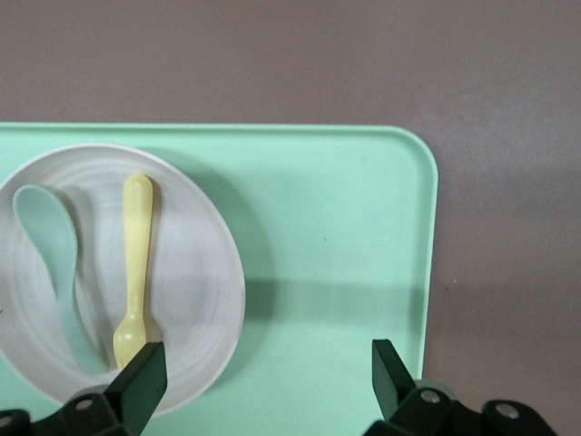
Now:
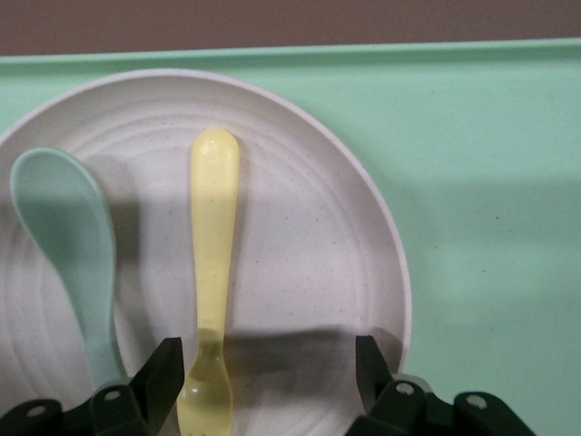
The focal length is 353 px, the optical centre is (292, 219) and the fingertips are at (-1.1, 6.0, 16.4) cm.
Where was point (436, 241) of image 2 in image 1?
[283, 252]
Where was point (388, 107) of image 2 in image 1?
[253, 162]
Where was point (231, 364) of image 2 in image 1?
[148, 317]
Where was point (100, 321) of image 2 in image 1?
[66, 289]
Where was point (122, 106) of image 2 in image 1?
[79, 159]
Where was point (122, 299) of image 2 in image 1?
[83, 275]
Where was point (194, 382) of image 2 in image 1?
[125, 331]
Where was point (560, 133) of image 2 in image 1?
[369, 184]
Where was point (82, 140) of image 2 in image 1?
[57, 177]
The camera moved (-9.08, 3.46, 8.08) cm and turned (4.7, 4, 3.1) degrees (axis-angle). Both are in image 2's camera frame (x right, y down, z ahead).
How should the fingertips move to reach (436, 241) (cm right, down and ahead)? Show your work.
Match in image 1: (283, 252)
Lens distortion: small
With the camera's turn undone = (283, 252) rotated by (-4.7, -4, -3.1) degrees = (261, 283)
Shift in x = 261 - 436 = -175 px
Pixels from centre = 261 - 292 = -31 px
Depth = (focal length * move right - pixels from centre * move ahead) / shift = (353 * (-9.08) - (-31) * 8.08) / (-175) = (-3205.24 - (-250.48)) / (-175) = -2954.76 / (-175) = 16.9 cm
Right of the camera = (x - centre x) * depth / focal length = (436 - 292) * 16.9 / 353 = 6.9 cm
Down from the camera = (y - centre y) * depth / focal length = (241 - 219) * 16.9 / 353 = 1.1 cm
From the fingertips = (right, down, depth) - fingertips = (6.9, 1.1, 16.9) - (-1.1, 6.0, 16.4) = (8.0, -4.9, 0.5) cm
Between the fingers? no
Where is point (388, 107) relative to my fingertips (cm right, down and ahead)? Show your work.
Match in image 1: (253, 162)
Lens distortion: small
With the camera's turn undone = (253, 162) rotated by (-4.7, -4, -3.1) degrees = (226, 194)
Shift in x = 226 - 388 = -162 px
Pixels from centre = 226 - 292 = -66 px
Depth = (focal length * move right - pixels from centre * move ahead) / shift = (353 * (-9.08) - (-66) * 8.08) / (-162) = (-3205.24 - (-533.28)) / (-162) = -2671.96 / (-162) = 16.5 cm
Right of the camera = (x - centre x) * depth / focal length = (388 - 292) * 16.5 / 353 = 4.5 cm
Down from the camera = (y - centre y) * depth / focal length = (107 - 219) * 16.5 / 353 = -5.2 cm
From the fingertips = (right, down, depth) - fingertips = (4.5, -5.2, 16.5) - (-1.1, 6.0, 16.4) = (5.6, -11.2, 0.1) cm
Between the fingers? no
